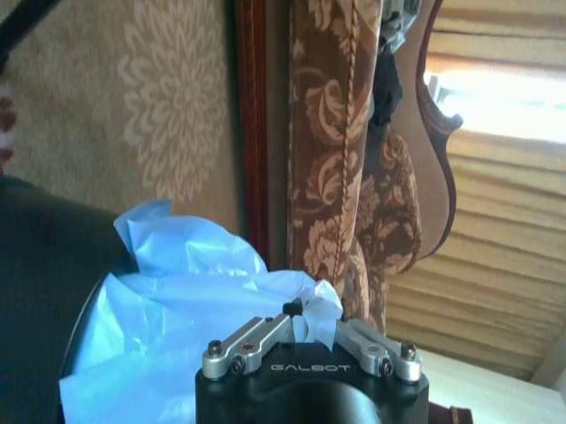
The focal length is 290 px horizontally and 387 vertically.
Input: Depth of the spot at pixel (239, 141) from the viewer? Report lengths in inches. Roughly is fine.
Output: 43
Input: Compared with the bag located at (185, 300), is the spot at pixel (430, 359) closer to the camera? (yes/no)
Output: no
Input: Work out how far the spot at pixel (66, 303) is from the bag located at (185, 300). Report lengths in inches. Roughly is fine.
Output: 5
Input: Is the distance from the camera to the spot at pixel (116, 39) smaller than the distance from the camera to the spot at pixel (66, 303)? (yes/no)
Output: no
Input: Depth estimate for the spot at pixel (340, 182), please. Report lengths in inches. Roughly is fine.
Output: 34
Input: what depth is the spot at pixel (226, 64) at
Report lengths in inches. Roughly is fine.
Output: 37
